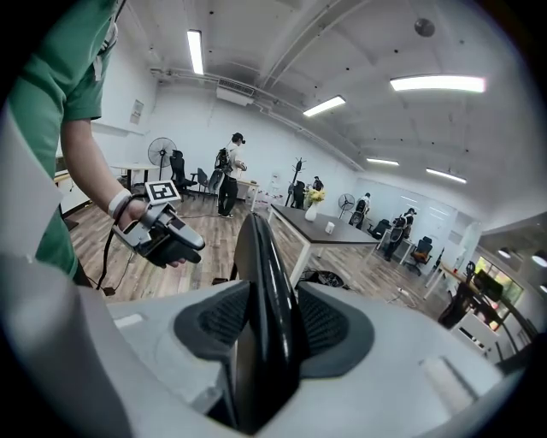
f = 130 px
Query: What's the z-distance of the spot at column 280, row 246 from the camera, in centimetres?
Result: Approx. 220.5 centimetres
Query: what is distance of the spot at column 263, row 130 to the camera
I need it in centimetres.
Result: Approx. 362.5 centimetres
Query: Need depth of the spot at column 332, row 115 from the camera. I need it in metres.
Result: Approx. 3.465 metres
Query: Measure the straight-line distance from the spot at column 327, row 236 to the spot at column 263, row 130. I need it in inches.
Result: Approx. 159.2 inches
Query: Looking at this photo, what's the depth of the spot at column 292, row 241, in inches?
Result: Approx. 100.2 inches
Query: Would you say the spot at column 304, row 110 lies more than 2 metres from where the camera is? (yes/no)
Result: Yes
